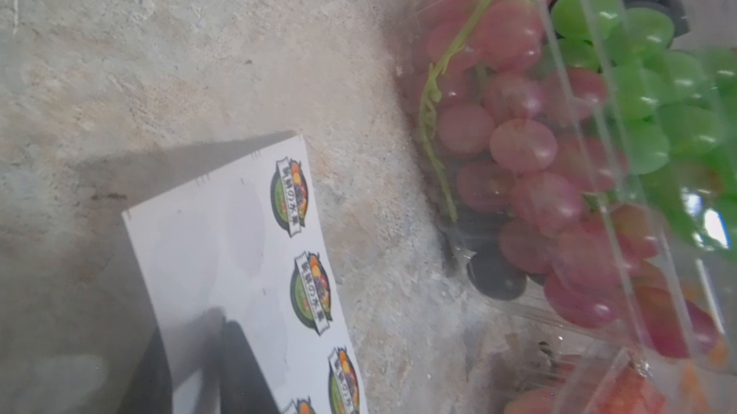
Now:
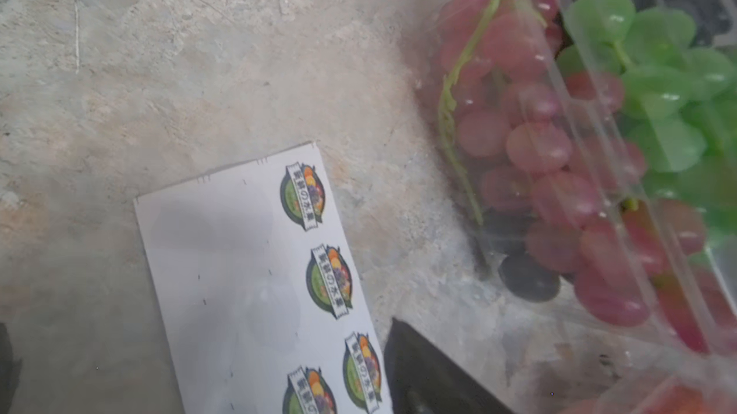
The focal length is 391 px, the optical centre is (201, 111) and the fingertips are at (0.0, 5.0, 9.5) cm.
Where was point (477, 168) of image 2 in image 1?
[455, 163]
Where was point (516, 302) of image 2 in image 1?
[478, 297]
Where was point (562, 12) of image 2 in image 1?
[551, 5]
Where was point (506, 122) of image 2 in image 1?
[490, 118]
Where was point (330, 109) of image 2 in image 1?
[314, 94]
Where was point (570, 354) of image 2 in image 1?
[516, 344]
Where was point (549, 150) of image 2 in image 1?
[536, 149]
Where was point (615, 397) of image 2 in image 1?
[570, 392]
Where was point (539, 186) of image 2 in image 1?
[522, 186]
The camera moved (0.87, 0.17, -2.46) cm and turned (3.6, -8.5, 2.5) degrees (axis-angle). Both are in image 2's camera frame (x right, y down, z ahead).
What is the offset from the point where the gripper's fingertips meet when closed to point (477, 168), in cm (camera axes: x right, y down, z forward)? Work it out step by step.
Same point in image 1: (455, 163)
Lens distortion: small
Corrected for the turn = (455, 163) rotated by (-3.6, 8.5, -2.5) degrees = (553, 182)
Disparity in x = 553 - 477 = 76 px
Pixels from centre = 553 - 201 = 352 px
Depth = (focal length * move right - pixels from centre * move ahead) / disparity = (391 * 0.87 - 352 * (-2.46)) / 76 = (340.17 - (-865.92)) / 76 = 1206.09 / 76 = 15.9 cm
Right of the camera: about 11.3 cm
Down from the camera: about 2.1 cm
From the fingertips = (right, down, depth) - fingertips = (11.3, 2.1, 15.9) - (0.0, 5.0, 9.5) = (11.3, -2.9, 6.4) cm
Between the fingers? no
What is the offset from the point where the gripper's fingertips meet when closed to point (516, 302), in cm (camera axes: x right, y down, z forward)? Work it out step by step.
Same point in image 1: (478, 297)
Lens distortion: small
Corrected for the turn = (478, 297) rotated by (-3.6, 8.5, -2.5) degrees = (599, 340)
Disparity in x = 599 - 516 = 83 px
Pixels from centre = 599 - 201 = 398 px
Depth = (focal length * move right - pixels from centre * move ahead) / disparity = (391 * 0.87 - 398 * (-2.46)) / 83 = (340.17 - (-979.08)) / 83 = 1319.25 / 83 = 15.9 cm
Right of the camera: about 12.9 cm
Down from the camera: about 7.3 cm
From the fingertips = (right, down, depth) - fingertips = (12.9, 7.3, 15.9) - (0.0, 5.0, 9.5) = (12.9, 2.3, 6.4) cm
Between the fingers? no
